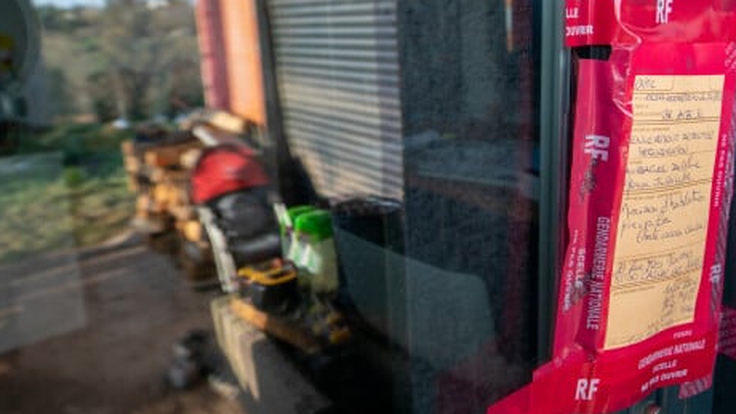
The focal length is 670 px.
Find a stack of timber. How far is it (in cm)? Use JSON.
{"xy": [173, 187], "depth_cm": 420.5}
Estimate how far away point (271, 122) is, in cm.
474.9
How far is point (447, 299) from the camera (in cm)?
432.9
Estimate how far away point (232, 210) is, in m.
4.635
